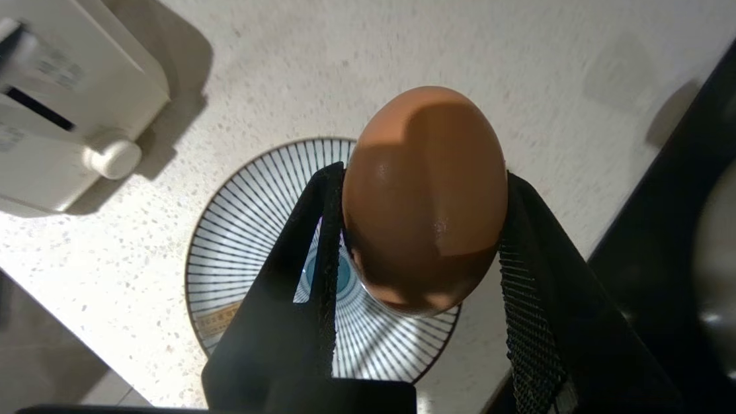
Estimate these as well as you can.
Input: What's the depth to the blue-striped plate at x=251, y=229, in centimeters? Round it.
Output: 28
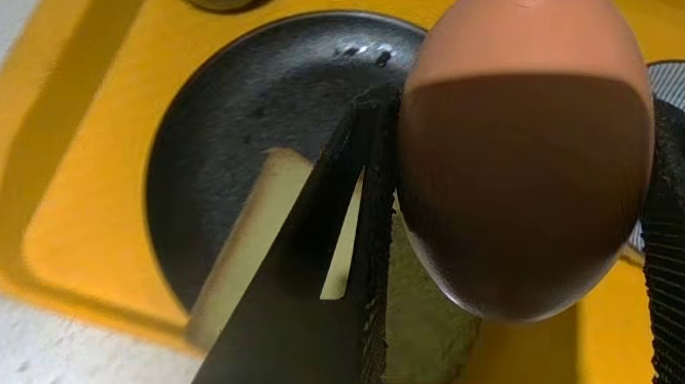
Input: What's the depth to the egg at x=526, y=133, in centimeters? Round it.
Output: 10
